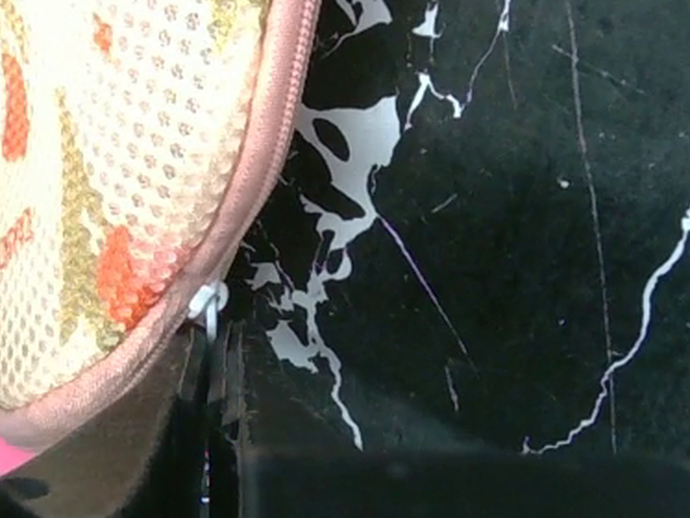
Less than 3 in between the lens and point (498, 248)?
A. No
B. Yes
A
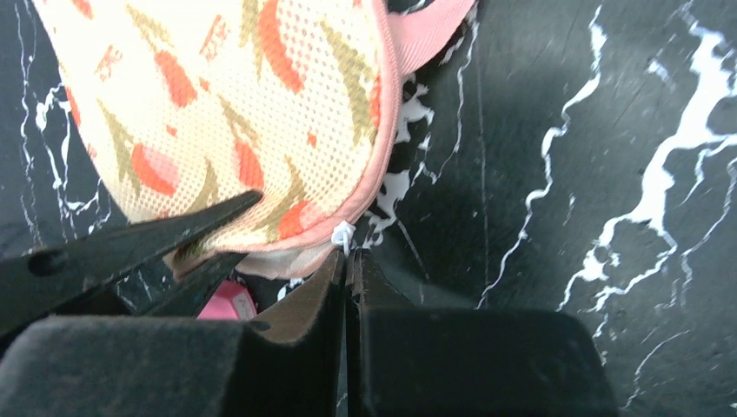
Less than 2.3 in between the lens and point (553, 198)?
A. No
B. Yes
A
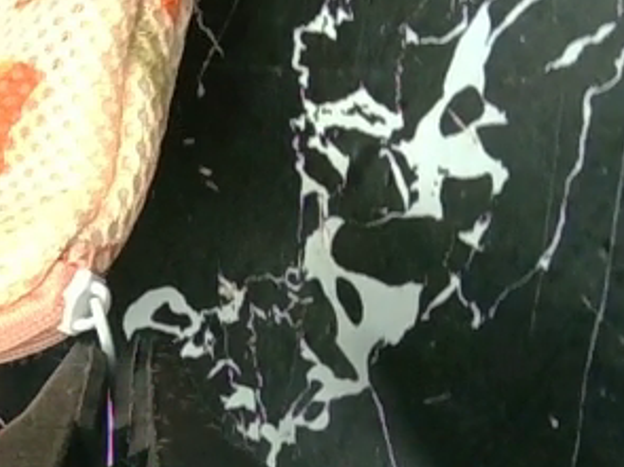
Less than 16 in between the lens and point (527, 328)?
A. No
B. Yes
B
